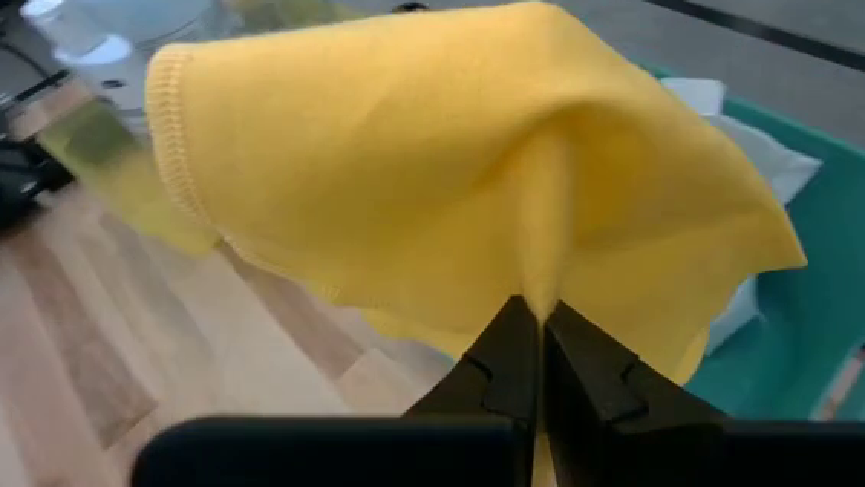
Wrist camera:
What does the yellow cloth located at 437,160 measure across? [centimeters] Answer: approximately 8.4 cm
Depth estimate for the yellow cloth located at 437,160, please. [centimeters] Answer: approximately 10.5 cm
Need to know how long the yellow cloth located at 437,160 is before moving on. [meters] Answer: approximately 0.152 m
